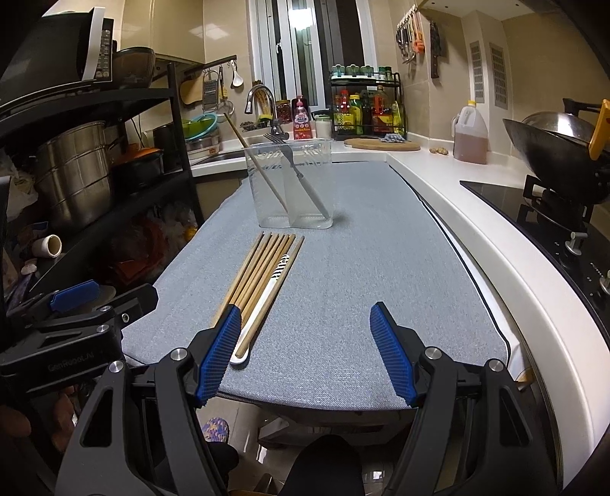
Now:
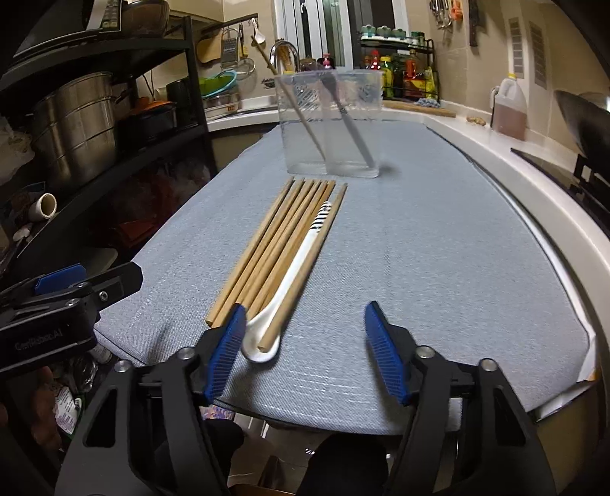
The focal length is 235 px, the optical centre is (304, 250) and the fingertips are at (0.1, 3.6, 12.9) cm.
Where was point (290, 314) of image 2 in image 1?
[255, 336]
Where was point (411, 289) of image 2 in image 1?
[338, 317]
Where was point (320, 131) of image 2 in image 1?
[282, 191]
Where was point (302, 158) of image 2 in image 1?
[270, 213]
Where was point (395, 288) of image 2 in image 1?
[326, 317]
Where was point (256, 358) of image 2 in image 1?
[234, 361]
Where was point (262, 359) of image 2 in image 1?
[238, 362]
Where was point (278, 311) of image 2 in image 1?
[248, 333]
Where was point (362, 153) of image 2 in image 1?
[318, 207]
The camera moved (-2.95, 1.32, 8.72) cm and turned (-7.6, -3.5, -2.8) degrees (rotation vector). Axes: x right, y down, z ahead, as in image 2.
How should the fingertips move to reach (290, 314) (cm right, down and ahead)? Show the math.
Match in image 1: (255, 336)
Lens distortion: too large to triangulate
Estimated depth: about 15.0 cm
Right of the camera: about -1.0 cm
Down from the camera: about 4.2 cm
From the fingertips = (right, down, depth) - fingertips = (-1.0, 4.2, 15.0) - (0.1, 3.6, 12.9) = (-1.1, 0.6, 2.1) cm
Between the fingers? no
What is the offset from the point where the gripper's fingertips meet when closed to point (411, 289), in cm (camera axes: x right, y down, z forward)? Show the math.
Match in image 1: (338, 317)
Lens distortion: too large to triangulate
Estimated depth: about 15.6 cm
Right of the camera: about 7.7 cm
Down from the camera: about 2.8 cm
From the fingertips = (right, down, depth) - fingertips = (7.7, 2.8, 15.6) - (0.1, 3.6, 12.9) = (7.6, -0.8, 2.7) cm
Between the fingers? no
